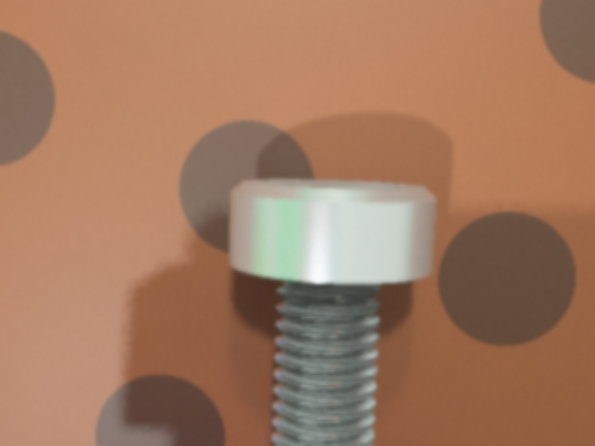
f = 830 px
point 147,166 depth (m): 0.173
the bolt at 328,315 camera distance (m): 0.151
farther of point 403,275 and point 506,153: point 506,153
depth at point 239,172 (m): 0.174
